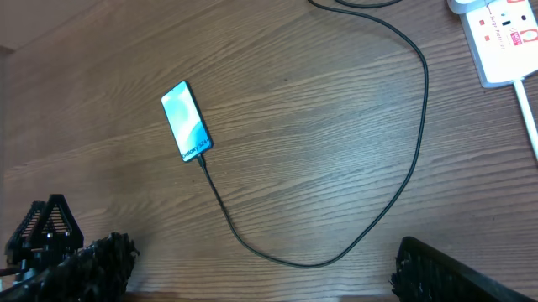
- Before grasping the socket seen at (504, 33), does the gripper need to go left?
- No.
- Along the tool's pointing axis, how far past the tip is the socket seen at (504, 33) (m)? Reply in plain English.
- The along-axis distance from the fingertips to the socket seen at (504, 33) works out to 0.294 meters.
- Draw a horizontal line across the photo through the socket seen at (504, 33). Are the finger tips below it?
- Yes.
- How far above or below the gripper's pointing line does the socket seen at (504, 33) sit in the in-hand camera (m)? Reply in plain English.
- From the hand camera's perspective, the socket seen at (504, 33) is offset from the gripper centerline by 0.063 meters up.
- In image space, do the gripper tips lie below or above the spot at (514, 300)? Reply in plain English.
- The gripper tips appear above the spot at (514, 300) in the photo.
